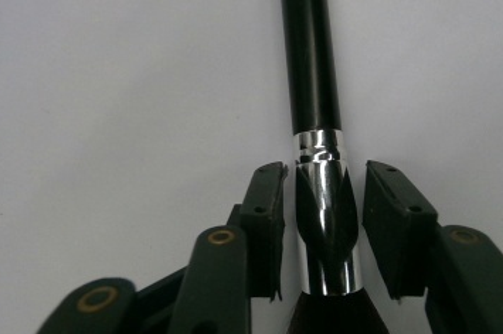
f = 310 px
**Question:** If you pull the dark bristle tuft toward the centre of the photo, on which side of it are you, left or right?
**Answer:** Left.

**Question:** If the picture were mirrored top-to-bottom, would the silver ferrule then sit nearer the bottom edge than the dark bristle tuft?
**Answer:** Yes.

